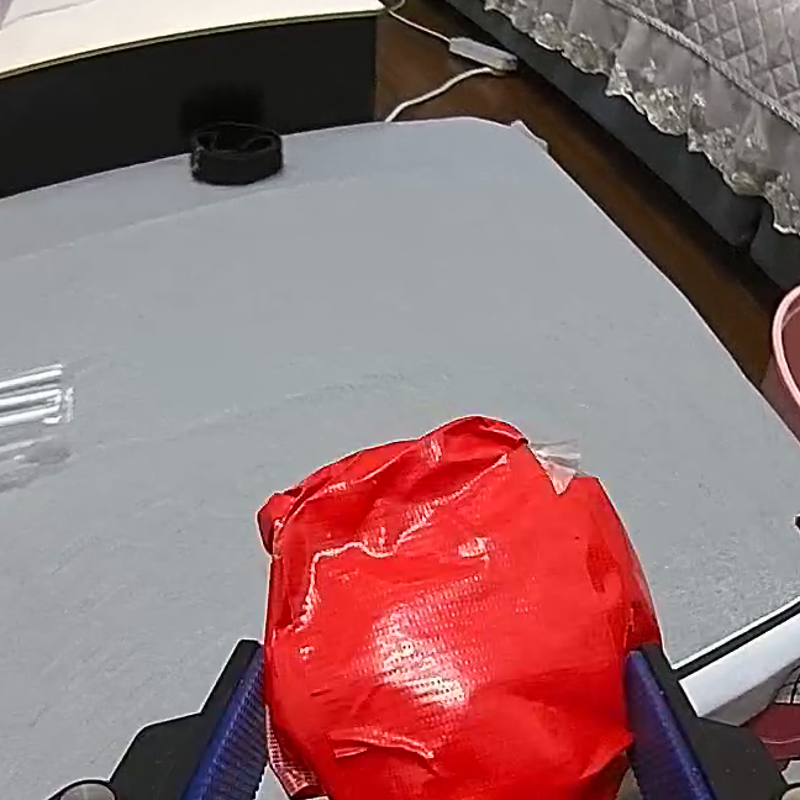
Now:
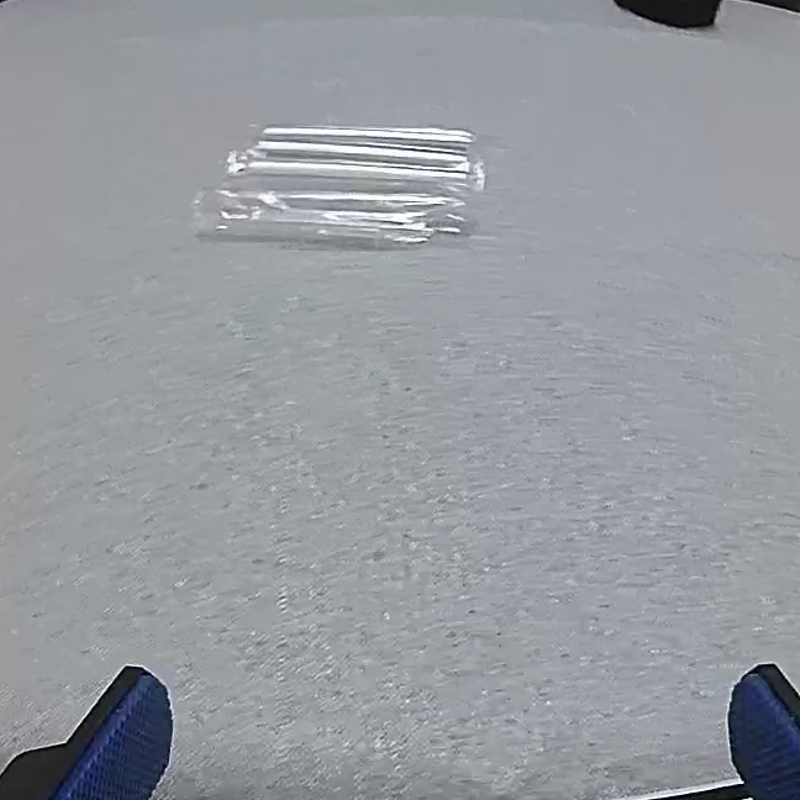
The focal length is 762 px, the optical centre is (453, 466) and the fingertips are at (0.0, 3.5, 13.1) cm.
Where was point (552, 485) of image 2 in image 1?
[161, 627]
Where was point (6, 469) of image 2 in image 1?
out of view
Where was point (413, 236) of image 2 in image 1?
[25, 473]
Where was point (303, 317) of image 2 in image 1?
out of view
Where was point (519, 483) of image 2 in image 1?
[129, 637]
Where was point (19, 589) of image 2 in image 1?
out of view
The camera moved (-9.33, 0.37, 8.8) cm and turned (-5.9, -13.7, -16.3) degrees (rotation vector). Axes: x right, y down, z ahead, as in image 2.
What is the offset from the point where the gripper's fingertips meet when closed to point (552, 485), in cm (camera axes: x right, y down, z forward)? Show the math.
Same point in image 1: (161, 627)
Lens distortion: too large to triangulate
Depth ~ 22.2 cm
Right of the camera = (x - centre x) * depth / focal length = (552 - 453) * 22.2 / 762 = 2.9 cm
Down from the camera = (y - centre y) * depth / focal length = (485 - 466) * 22.2 / 762 = 0.6 cm
Offset = (right, down, depth) - fingertips = (2.9, 0.6, 22.2) - (0.0, 3.5, 13.1) = (2.9, -2.9, 9.1) cm
Between the fingers? no
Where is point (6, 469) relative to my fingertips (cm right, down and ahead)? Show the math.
Same point in image 1: out of view, so can't triangulate
Depth ~ 21.1 cm
Right of the camera ~ -14.1 cm
Down from the camera ~ 0.1 cm
Offset = (right, down, depth) - fingertips = (-14.1, 0.1, 21.1) - (0.0, 3.5, 13.1) = (-14.1, -3.4, 8.0) cm
Between the fingers? no
